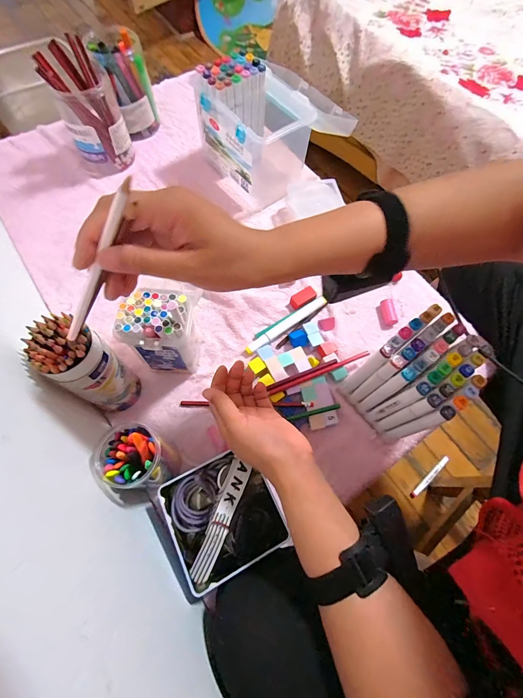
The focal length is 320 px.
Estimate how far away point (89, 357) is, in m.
0.360
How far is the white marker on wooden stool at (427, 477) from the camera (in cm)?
89.4
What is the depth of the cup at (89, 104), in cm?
56.6
